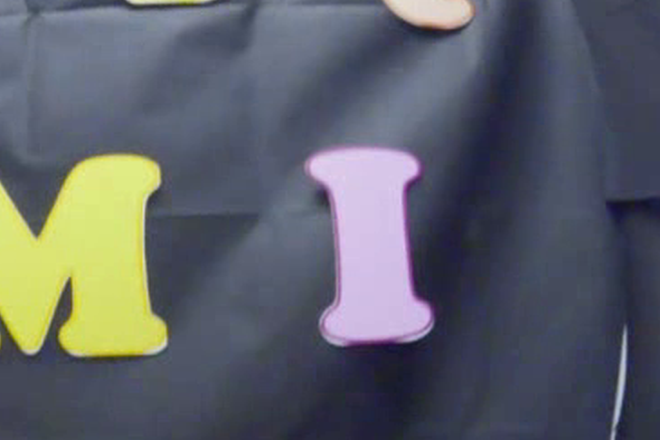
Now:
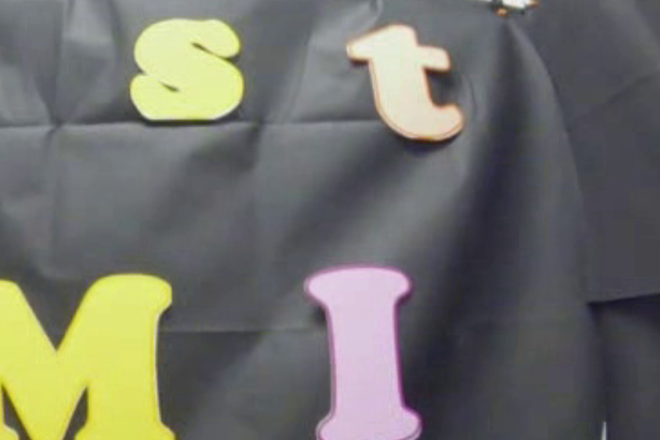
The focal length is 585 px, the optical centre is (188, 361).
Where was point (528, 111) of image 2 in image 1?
[542, 8]
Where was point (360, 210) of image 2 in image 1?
[365, 92]
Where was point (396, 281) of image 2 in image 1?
[405, 164]
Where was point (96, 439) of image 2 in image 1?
[82, 333]
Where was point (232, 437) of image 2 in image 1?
[229, 328]
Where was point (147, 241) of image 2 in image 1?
[133, 122]
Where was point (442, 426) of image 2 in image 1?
[455, 320]
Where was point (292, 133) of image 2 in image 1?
[288, 15]
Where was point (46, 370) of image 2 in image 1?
[26, 261]
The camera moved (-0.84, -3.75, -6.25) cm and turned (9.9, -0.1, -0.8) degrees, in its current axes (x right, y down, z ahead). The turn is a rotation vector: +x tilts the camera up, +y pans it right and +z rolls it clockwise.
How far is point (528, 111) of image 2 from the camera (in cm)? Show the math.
Same point in image 1: (542, 8)
Lens distortion: too large to triangulate
Depth: about 84.5 cm
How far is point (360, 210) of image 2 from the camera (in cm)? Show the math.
Same point in image 1: (365, 92)
Lens distortion: too large to triangulate
Depth: about 86.0 cm
